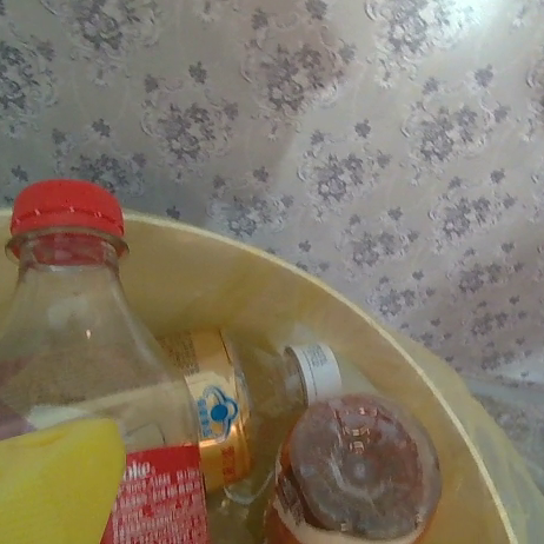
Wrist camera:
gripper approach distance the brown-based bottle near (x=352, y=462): 4.6 centimeters.
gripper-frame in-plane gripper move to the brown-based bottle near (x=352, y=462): Right: 0.2 centimeters; down: 5.5 centimeters.
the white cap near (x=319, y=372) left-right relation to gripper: Left.
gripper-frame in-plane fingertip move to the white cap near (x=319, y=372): Left: 1.1 centimeters; down: 5.3 centimeters.
